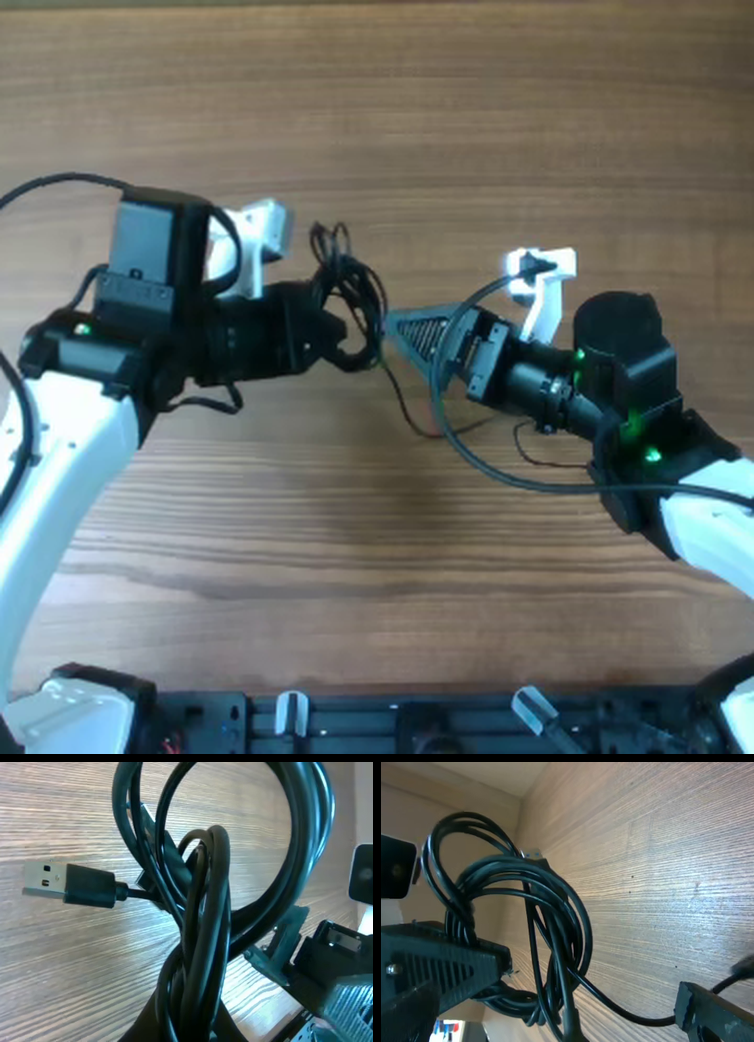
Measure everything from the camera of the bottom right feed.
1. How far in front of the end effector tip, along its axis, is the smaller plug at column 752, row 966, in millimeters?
69
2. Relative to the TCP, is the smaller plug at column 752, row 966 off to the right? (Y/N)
Y
